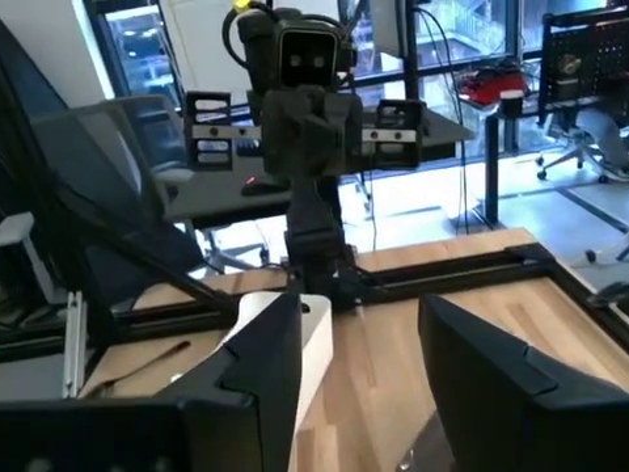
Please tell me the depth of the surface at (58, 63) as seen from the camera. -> 293.4cm.
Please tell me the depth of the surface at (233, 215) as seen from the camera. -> 105.1cm.
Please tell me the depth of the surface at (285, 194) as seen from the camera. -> 105.1cm.
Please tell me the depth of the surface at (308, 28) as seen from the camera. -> 31.4cm.
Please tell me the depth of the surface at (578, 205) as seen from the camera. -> 277.3cm.
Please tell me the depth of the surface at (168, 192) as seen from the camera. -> 203.7cm.
